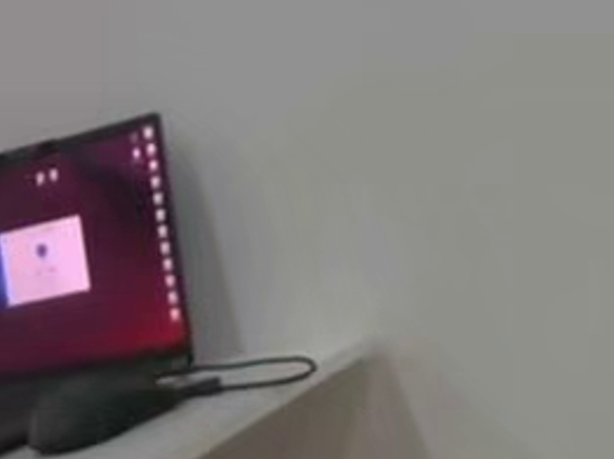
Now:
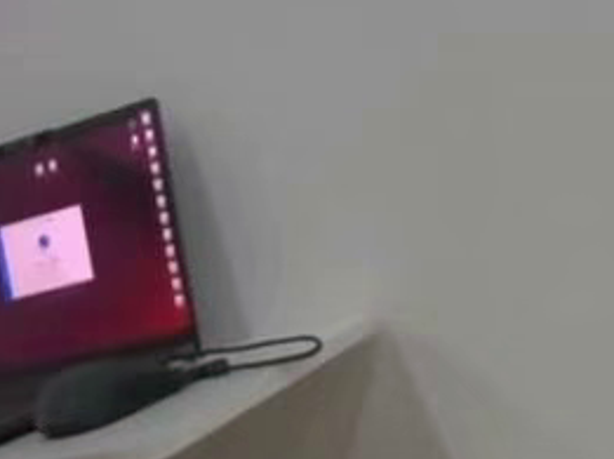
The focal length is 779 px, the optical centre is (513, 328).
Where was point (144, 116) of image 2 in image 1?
[146, 130]
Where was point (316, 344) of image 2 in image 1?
[310, 366]
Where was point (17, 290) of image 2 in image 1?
[14, 298]
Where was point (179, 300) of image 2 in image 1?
[175, 314]
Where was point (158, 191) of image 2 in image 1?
[158, 205]
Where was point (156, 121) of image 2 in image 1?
[158, 135]
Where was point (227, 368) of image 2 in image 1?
[219, 388]
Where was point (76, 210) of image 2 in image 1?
[75, 221]
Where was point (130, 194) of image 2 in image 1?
[130, 206]
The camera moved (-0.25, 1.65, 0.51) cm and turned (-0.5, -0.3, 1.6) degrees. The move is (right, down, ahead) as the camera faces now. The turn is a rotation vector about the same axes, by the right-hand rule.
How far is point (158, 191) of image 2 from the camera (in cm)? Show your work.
In image 1: (158, 205)
Lens distortion: small
Corrected for the turn = (158, 205) rotated by (0.5, 0.3, -1.6) degrees = (159, 208)
Disparity in y = 208 - 191 = 17 px
Pixels from centre = 208 - 328 = -120 px
Depth = (focal length * move down - pixels from centre * move ahead) / disparity = (779 * 1.65 - (-120) * 0.51) / 17 = (1285.35 - (-61.2)) / 17 = 1346.55 / 17 = 79.2 cm
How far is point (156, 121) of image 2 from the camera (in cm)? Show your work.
In image 1: (158, 135)
Lens distortion: small
Corrected for the turn = (158, 135) rotated by (0.5, 0.3, -1.6) degrees = (157, 138)
Disparity in y = 138 - 121 = 17 px
Pixels from centre = 138 - 328 = -190 px
Depth = (focal length * move down - pixels from centre * move ahead) / disparity = (779 * 1.65 - (-190) * 0.51) / 17 = (1285.35 - (-96.9)) / 17 = 1382.25 / 17 = 81.3 cm
